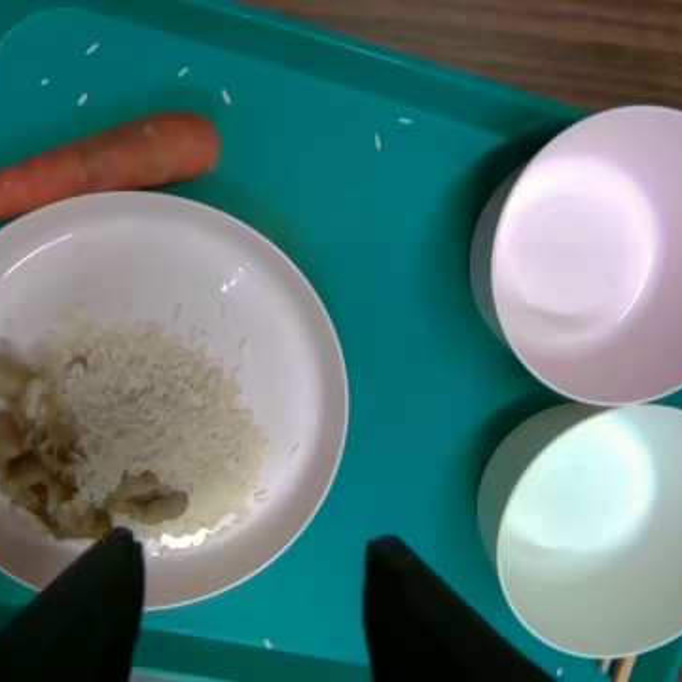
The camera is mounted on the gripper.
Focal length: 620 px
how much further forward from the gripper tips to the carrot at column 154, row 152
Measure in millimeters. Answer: ~176 millimeters
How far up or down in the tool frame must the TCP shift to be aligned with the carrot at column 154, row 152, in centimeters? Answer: up 3.3 centimeters
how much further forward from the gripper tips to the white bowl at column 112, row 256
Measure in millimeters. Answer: ~182 millimeters
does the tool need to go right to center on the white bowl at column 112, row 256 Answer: nope
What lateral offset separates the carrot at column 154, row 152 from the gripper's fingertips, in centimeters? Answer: left 3.9 centimeters
